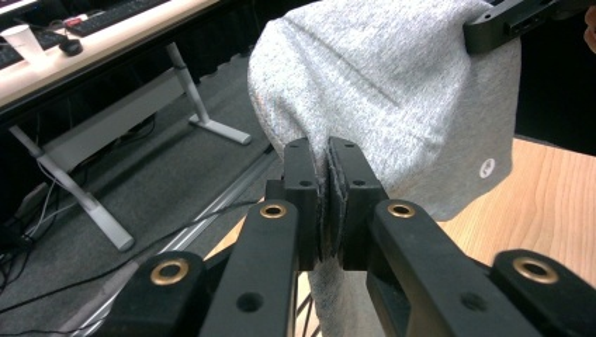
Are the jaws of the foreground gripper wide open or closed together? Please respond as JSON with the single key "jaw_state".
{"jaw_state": "closed together"}
Which has the larger depth value, the point at [34, 219] or the spot seen at [392, 84]?
the point at [34, 219]
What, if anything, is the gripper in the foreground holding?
The gripper is holding a light grey cloth.
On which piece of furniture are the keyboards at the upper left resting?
On the desk
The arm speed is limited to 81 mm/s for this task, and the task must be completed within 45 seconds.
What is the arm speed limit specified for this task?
The arm speed limit is 81 mm/s.
is the table seen at [555, 204] behind the small round badge seen at [487, 167] depth-wise
Yes or no?
yes
